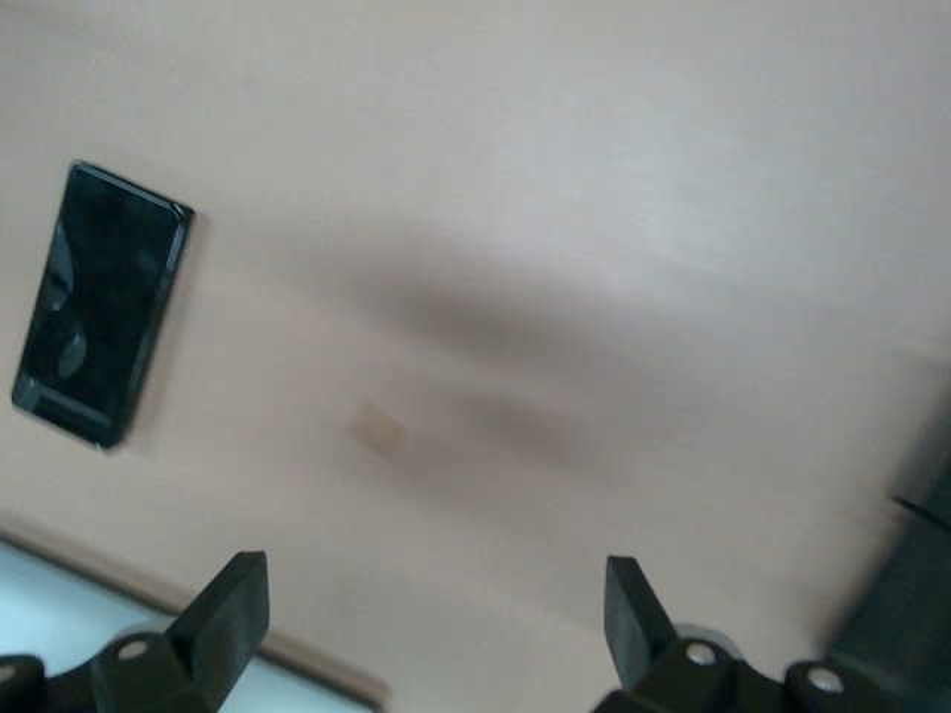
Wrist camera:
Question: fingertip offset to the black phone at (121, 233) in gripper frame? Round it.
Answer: Left: 19 centimetres; up: 11 centimetres; forward: 18 centimetres

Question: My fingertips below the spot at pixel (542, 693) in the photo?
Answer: No

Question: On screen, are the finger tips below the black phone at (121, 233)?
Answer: Yes

